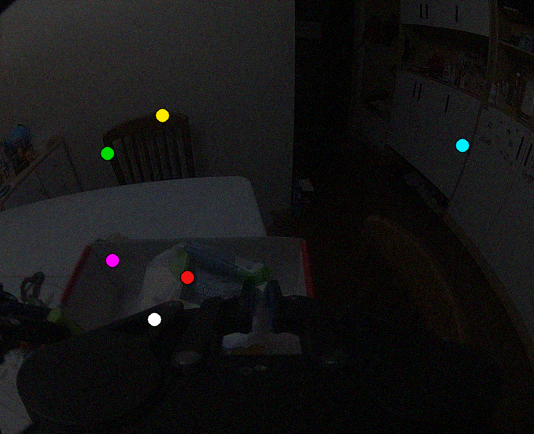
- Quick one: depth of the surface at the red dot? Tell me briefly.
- About 160 mm.
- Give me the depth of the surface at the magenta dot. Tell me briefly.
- Somewhere near 292 mm.
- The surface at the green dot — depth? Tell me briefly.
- 1035 mm or so.
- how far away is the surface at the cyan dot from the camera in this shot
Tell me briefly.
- Looks like 1235 mm.
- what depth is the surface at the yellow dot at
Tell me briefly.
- About 1015 mm.
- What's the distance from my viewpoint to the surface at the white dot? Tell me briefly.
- The camera is 78 mm from the surface at the white dot.
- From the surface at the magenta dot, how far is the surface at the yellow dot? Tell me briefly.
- Around 960 mm.
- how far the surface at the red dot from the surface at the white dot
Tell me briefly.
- Looks like 82 mm.
